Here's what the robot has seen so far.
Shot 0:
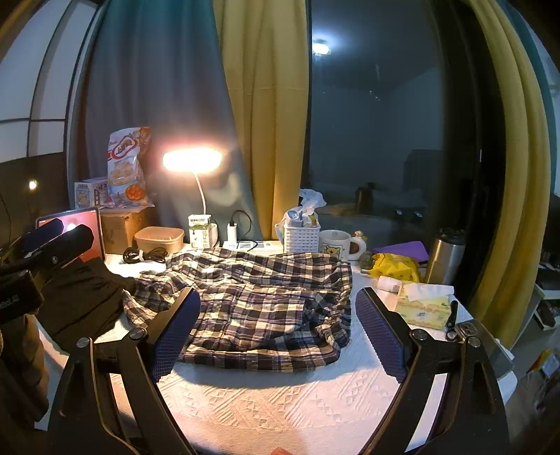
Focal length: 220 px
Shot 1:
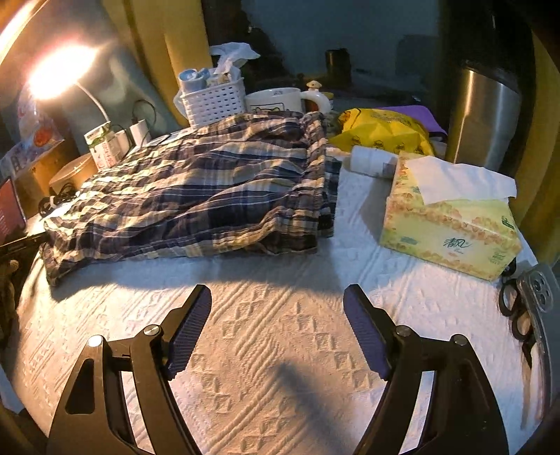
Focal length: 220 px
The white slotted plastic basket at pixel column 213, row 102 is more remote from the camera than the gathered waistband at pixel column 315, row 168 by 13.3 cm.
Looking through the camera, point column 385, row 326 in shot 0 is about 7.5 cm away.
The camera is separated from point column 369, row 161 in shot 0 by 64.9 cm.
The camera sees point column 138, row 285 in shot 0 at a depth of 37.4 cm.
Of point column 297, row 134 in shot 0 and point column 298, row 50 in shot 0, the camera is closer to point column 298, row 50 in shot 0.
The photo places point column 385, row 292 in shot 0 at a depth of 42.8 cm.
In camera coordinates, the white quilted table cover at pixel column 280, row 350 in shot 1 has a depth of 11.5 cm.
